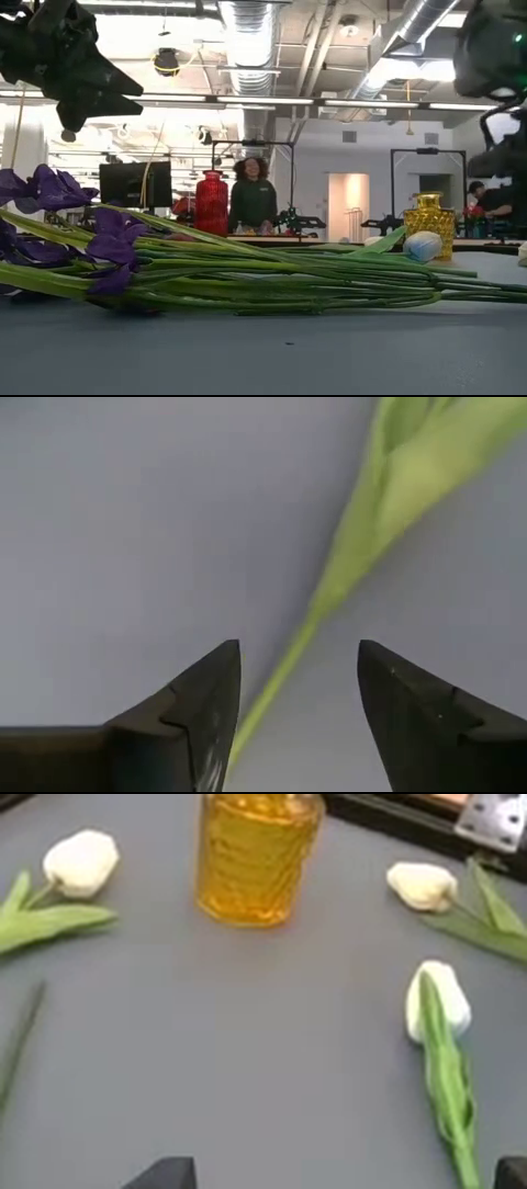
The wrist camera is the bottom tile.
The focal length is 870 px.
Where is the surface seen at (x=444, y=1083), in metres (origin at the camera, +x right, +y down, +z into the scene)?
(0.087, 0.044, 0.415)

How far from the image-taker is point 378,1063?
44.9 centimetres

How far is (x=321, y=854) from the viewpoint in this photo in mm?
644

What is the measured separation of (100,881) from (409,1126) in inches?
9.19

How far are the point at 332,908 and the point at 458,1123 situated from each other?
0.216 meters

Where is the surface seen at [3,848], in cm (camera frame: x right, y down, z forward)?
(-16.3, -8.9, 55.4)

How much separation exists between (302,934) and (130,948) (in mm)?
111

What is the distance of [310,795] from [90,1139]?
0.261 metres

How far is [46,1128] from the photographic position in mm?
365

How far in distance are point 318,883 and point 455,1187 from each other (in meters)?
0.274

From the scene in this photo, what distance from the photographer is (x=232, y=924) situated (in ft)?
1.755

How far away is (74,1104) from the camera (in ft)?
1.249

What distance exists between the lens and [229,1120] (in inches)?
15.44

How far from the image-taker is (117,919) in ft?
1.682

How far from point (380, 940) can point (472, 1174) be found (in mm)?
207

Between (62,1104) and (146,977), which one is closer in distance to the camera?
(62,1104)

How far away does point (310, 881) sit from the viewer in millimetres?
602

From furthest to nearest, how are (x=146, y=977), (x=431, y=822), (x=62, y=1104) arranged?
(x=431, y=822), (x=146, y=977), (x=62, y=1104)

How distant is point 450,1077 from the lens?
418 mm

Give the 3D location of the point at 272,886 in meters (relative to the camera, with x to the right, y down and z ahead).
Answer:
(0.005, -0.061, 0.522)

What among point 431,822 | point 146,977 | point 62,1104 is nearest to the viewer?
point 62,1104

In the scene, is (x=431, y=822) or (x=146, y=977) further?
(x=431, y=822)
